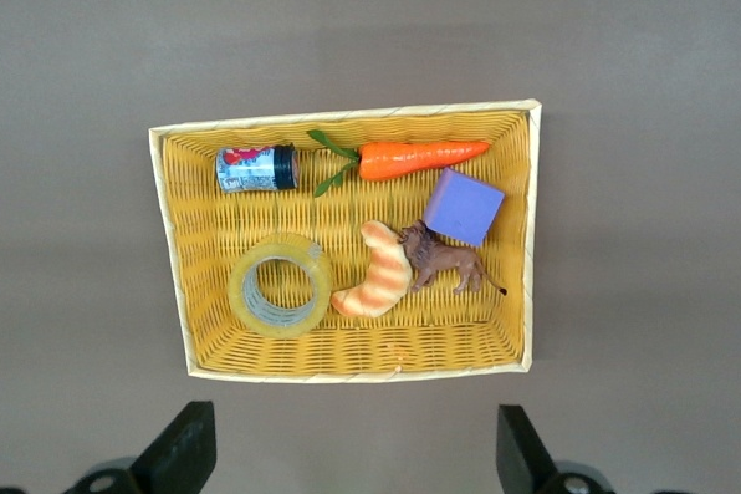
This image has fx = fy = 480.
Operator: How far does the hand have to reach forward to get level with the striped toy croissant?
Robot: around 38.0 cm
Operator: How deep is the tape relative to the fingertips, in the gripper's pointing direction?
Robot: around 37.6 cm
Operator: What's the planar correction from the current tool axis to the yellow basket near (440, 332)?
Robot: right: 7.3 cm, down: 9.8 cm
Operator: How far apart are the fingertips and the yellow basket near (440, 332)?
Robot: around 42.3 cm
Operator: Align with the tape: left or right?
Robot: left
